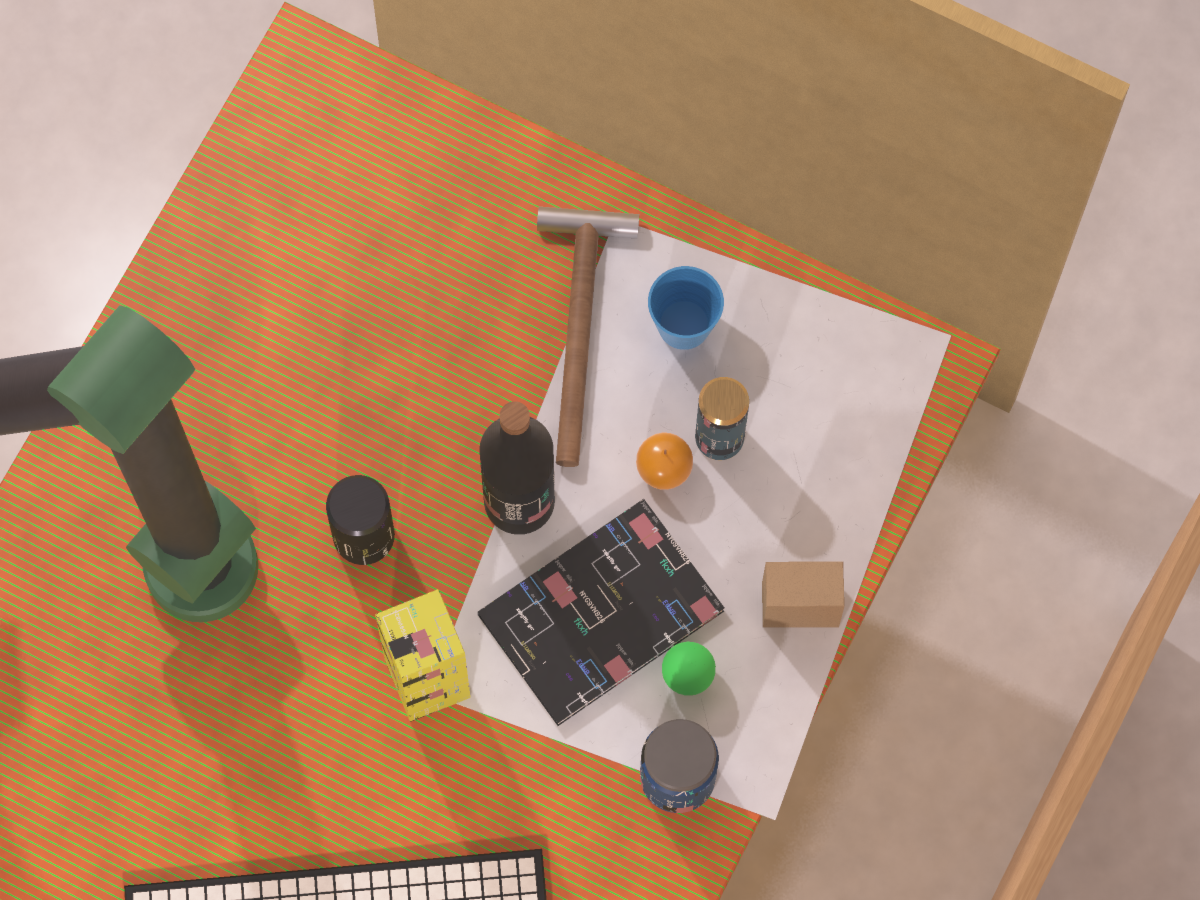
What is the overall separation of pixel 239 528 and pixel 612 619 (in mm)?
410

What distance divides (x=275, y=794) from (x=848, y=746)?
100.5 centimetres

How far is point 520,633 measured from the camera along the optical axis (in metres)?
3.962

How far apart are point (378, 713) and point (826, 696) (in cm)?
92.0

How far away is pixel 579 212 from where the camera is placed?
4091 mm

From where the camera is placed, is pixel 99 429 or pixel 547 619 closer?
pixel 99 429

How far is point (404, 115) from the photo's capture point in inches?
163.41

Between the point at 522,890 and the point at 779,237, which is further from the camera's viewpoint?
the point at 779,237

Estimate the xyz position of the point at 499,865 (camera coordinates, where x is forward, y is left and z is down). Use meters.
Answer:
(3.892, 0.104, 0.430)

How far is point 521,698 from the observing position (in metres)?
3.957

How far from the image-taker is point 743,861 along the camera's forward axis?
15.258 feet

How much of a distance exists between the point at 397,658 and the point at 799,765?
104.2 cm

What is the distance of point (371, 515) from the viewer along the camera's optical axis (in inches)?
153.11

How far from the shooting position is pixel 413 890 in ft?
12.732

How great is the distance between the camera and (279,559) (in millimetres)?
4001

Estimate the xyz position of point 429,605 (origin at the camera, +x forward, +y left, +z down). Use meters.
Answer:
(3.782, 0.172, 0.157)

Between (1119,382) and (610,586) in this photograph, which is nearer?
(610,586)
